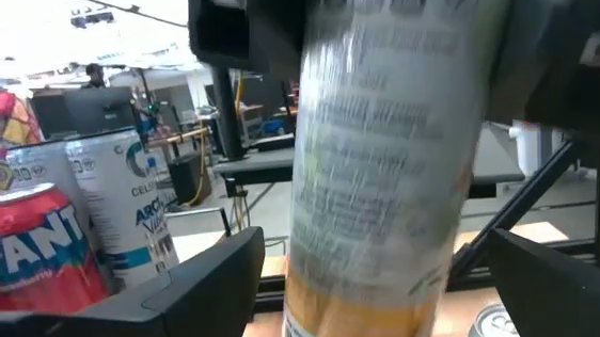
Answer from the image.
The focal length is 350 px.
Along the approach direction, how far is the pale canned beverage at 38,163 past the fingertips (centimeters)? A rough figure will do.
The fingertips would come level with the pale canned beverage at 38,163 after a forward move of 18 centimeters.
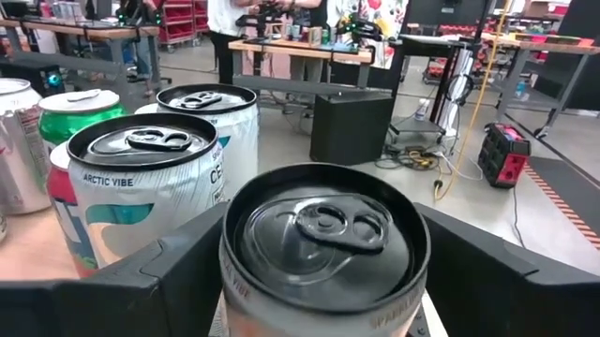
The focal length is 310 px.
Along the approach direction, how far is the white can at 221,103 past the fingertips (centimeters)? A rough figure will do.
The fingertips would come level with the white can at 221,103 after a forward move of 7 centimeters.
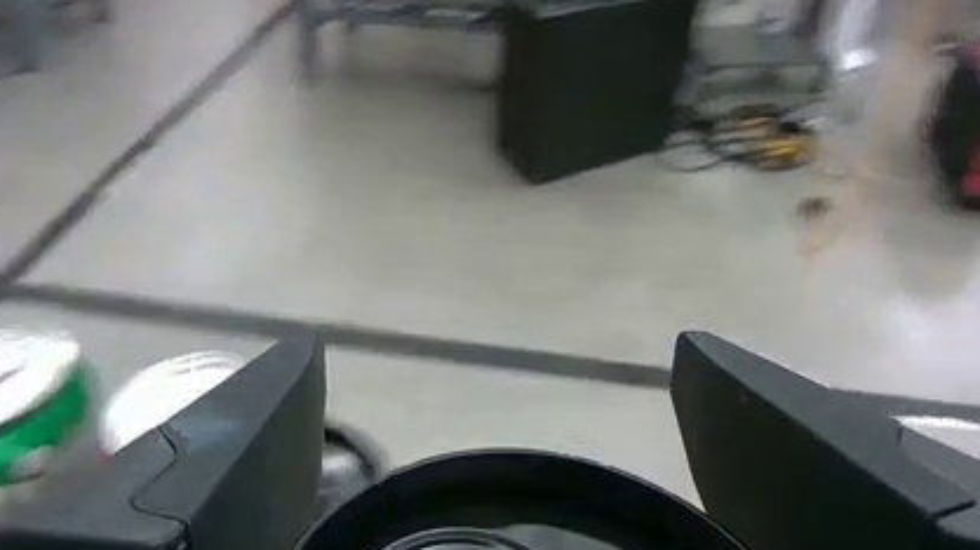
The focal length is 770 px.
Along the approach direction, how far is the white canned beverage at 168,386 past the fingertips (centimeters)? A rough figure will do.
The fingertips would come level with the white canned beverage at 168,386 after a forward move of 16 centimeters.
